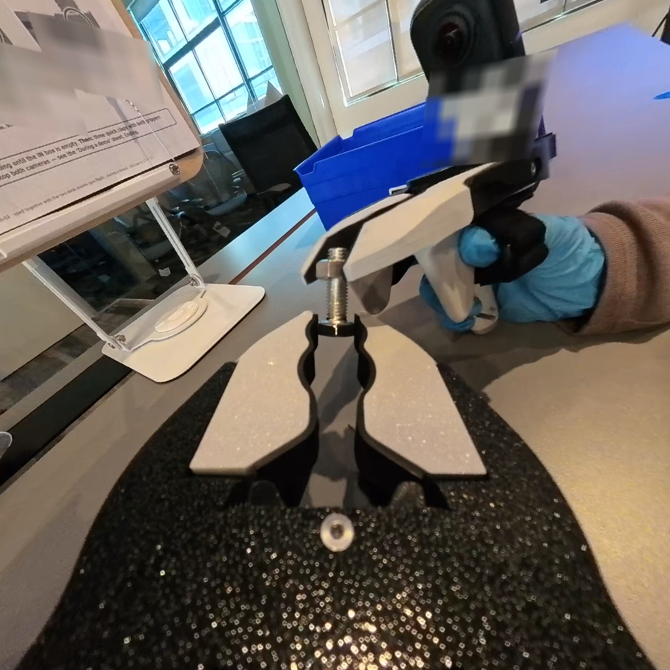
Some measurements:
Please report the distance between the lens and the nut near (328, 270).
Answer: 0.119 m
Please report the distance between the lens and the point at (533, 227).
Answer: 0.118 m
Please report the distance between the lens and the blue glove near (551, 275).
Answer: 0.158 m
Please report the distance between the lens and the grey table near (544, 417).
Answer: 0.152 m
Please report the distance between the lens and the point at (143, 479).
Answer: 0.061 m
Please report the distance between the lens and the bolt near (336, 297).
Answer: 0.123 m
